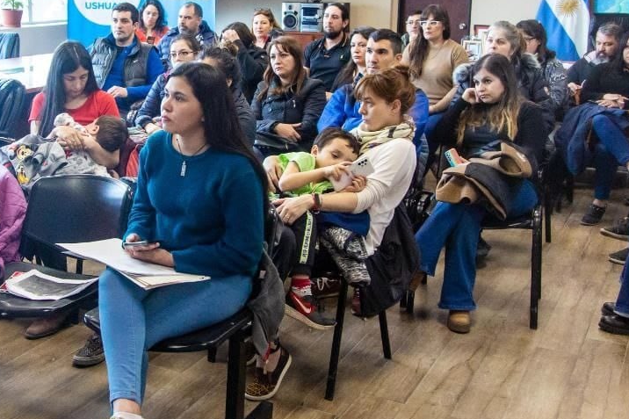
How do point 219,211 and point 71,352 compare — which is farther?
point 71,352

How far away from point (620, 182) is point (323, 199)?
12.9 feet

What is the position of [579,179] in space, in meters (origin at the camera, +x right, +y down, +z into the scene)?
(1.96, -0.22, 6.36)

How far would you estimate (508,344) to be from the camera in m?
3.35

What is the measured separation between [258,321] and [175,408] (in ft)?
1.79

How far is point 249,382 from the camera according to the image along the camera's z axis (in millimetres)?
2858

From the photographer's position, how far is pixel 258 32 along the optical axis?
622 centimetres

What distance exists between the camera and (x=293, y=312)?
2832 millimetres

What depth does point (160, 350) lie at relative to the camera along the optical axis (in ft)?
7.59

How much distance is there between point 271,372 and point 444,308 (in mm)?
931

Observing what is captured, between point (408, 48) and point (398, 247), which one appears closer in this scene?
point (398, 247)

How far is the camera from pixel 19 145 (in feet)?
11.4

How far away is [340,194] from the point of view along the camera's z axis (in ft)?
9.55

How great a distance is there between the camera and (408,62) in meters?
5.33

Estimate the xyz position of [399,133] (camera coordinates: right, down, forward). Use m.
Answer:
(0.30, -0.27, 3.07)

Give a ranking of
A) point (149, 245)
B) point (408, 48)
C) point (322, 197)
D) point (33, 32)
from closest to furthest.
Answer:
1. point (149, 245)
2. point (322, 197)
3. point (408, 48)
4. point (33, 32)

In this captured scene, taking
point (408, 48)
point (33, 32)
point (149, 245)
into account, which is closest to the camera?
point (149, 245)

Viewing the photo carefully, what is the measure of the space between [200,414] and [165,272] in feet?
1.97

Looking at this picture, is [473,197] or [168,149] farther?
[473,197]

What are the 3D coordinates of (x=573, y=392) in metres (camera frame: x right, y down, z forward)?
(0.88, 0.62, 2.95)

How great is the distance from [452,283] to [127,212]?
138cm

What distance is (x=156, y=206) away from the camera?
8.26ft

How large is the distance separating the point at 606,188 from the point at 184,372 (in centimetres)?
321
